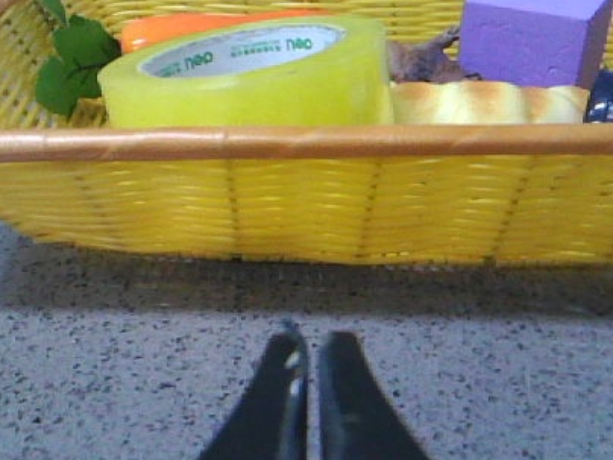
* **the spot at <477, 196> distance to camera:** 9.1 inches
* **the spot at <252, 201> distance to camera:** 9.2 inches
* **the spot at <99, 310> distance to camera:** 9.9 inches
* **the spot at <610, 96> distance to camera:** 11.9 inches
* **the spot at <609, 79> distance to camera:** 12.1 inches
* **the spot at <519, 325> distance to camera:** 9.9 inches
